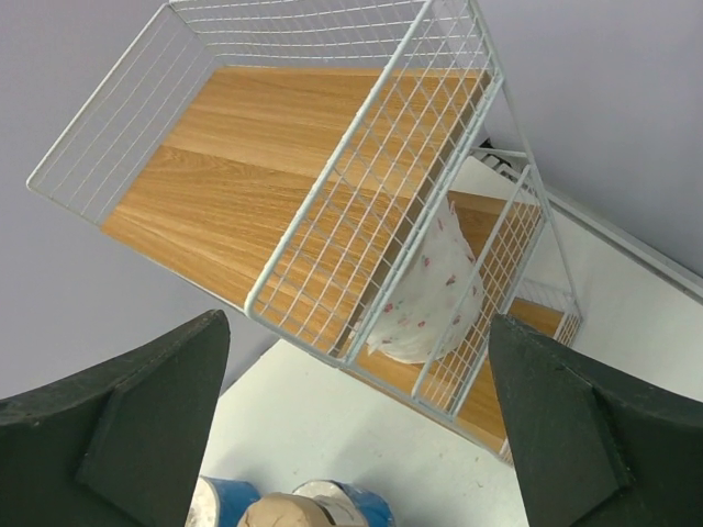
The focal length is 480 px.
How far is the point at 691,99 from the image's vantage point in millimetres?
400

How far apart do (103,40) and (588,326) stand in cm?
63.5

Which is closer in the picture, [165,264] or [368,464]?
[165,264]

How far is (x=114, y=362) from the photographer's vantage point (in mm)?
100

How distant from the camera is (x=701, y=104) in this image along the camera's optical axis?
15.55 inches

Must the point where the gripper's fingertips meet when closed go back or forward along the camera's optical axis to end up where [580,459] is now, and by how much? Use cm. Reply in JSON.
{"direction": "back", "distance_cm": 6.4}

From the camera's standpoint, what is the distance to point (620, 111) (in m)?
0.482

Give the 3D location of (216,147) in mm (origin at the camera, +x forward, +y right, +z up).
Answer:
(394, -110, 95)

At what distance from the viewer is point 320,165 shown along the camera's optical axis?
315mm

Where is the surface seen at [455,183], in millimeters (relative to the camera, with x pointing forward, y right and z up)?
(789, 173, 132)

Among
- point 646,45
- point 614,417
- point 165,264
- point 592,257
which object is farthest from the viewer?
point 592,257

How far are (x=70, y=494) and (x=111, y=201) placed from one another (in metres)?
0.415

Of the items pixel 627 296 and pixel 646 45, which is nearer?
pixel 646 45

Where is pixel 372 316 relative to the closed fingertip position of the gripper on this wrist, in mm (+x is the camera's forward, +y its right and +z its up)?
(101, 10, -10)

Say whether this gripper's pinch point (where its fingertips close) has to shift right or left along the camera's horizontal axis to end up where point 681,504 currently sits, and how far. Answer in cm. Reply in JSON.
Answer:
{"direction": "right", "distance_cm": 4.1}

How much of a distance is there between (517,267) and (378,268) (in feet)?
0.607

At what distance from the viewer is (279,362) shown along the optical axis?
2.632 feet

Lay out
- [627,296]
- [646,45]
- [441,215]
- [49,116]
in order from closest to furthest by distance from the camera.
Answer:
[441,215] < [646,45] < [49,116] < [627,296]

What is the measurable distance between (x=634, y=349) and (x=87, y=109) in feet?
2.009

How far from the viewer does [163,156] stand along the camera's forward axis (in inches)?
17.16

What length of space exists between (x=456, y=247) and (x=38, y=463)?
11.75 inches

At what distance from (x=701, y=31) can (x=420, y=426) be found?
511 millimetres

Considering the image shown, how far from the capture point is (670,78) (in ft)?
1.311

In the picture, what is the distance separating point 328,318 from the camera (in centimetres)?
25.1

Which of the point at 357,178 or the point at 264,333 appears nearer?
the point at 357,178

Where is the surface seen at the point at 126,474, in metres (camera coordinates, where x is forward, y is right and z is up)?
(0.087, -0.041, -0.038)

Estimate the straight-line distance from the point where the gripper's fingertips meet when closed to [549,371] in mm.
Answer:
64
